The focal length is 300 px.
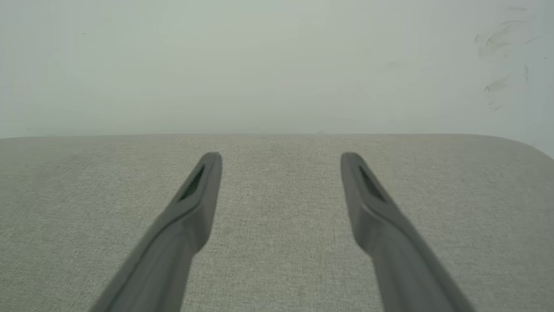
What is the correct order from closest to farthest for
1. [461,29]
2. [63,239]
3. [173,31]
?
1. [63,239]
2. [461,29]
3. [173,31]

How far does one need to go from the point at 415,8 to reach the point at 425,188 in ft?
1.210

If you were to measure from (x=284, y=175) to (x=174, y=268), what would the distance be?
309 mm

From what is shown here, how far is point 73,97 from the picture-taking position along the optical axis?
706 mm

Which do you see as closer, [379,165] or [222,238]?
[222,238]

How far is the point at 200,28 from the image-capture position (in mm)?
590

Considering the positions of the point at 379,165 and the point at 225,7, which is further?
the point at 225,7

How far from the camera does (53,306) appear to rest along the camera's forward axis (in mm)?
245

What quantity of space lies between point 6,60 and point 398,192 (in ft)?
2.928

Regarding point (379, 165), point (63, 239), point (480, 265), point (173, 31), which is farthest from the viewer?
point (173, 31)

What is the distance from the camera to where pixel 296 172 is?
38.1cm

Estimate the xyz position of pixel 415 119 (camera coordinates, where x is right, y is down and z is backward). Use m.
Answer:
(0.298, -0.080, -0.637)

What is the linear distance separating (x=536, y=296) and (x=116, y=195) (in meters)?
0.425

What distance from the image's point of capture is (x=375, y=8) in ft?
1.768

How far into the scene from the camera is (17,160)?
46.9cm

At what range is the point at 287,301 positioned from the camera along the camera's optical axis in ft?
0.784

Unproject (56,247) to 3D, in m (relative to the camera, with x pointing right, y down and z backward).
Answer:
(-0.222, 0.093, -0.298)

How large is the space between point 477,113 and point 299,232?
535 millimetres

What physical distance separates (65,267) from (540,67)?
2.653ft

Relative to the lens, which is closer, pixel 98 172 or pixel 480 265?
pixel 480 265

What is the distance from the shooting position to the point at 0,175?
1.407 feet

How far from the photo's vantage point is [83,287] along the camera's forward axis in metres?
0.259

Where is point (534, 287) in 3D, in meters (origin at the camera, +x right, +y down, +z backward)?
(0.209, 0.107, -0.237)
